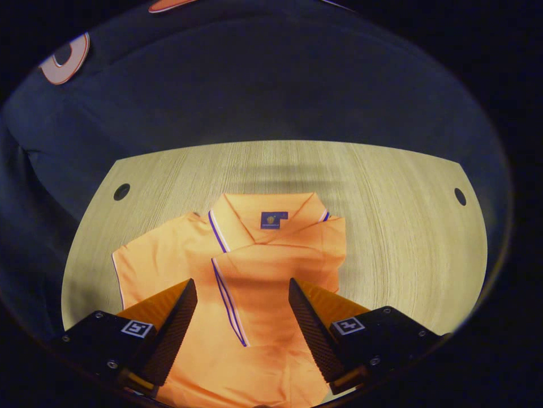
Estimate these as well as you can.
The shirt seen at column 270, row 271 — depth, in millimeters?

227 millimeters.

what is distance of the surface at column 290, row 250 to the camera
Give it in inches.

9.6 inches.

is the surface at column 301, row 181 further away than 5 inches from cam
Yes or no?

Yes.

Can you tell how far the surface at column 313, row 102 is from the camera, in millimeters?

269 millimeters.

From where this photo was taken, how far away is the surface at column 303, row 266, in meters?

0.230 meters.

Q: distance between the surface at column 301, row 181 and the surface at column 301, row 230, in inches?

4.2 inches.

